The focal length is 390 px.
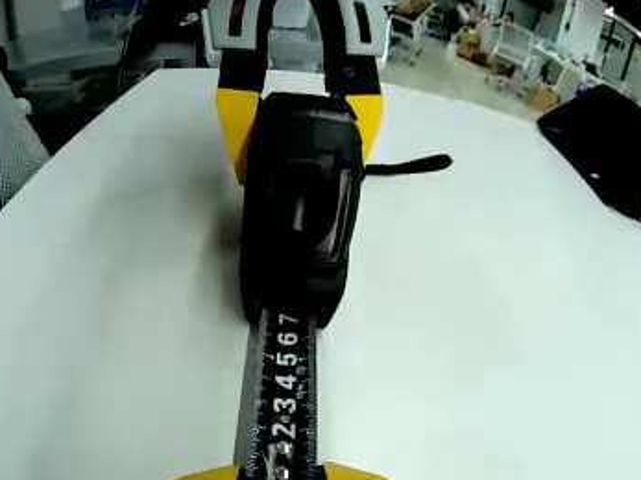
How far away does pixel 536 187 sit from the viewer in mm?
341

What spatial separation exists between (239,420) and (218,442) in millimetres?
12

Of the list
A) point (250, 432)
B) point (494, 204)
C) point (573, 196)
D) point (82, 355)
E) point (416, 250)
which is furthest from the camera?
point (573, 196)

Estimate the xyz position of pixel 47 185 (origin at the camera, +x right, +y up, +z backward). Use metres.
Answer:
(-0.194, 0.044, -0.230)

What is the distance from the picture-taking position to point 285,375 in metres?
0.136

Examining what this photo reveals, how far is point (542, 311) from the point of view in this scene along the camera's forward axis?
0.207 metres

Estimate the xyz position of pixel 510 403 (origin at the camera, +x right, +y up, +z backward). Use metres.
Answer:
(0.090, -0.073, -0.155)

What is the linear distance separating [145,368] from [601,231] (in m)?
0.388

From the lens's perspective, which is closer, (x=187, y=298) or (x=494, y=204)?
(x=187, y=298)

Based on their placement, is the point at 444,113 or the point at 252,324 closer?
the point at 252,324

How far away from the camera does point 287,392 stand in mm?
131

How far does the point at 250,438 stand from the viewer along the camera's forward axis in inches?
4.56

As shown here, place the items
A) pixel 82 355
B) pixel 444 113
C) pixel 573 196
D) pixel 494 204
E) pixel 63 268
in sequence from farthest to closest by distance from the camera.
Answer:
pixel 444 113, pixel 573 196, pixel 494 204, pixel 63 268, pixel 82 355

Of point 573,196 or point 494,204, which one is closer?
point 494,204

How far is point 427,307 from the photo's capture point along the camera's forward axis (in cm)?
19.4

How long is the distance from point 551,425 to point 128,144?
34.3cm

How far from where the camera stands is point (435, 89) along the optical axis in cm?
282.8

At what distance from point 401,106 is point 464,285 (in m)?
0.293

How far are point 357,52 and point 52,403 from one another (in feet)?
0.711

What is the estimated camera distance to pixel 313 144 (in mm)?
142

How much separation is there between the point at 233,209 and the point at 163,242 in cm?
5.1

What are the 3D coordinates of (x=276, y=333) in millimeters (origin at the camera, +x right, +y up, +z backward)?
(-17, -37, -150)

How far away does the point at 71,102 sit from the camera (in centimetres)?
114.9
